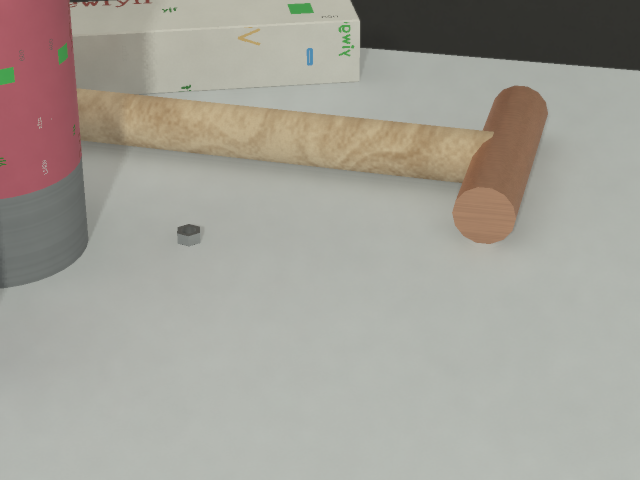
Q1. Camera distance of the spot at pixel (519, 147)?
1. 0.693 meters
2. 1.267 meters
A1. 1

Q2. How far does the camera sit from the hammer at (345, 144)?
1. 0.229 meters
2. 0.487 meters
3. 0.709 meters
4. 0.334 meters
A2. 3

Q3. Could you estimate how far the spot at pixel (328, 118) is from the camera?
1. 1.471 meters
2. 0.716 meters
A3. 2

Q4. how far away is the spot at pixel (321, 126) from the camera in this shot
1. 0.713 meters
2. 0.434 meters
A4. 1

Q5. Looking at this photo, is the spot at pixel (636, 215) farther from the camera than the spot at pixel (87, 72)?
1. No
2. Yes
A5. 1

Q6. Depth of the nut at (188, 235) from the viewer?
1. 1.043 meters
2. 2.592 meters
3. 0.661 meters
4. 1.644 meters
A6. 3

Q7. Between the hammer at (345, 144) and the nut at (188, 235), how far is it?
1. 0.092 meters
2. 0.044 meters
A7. 1

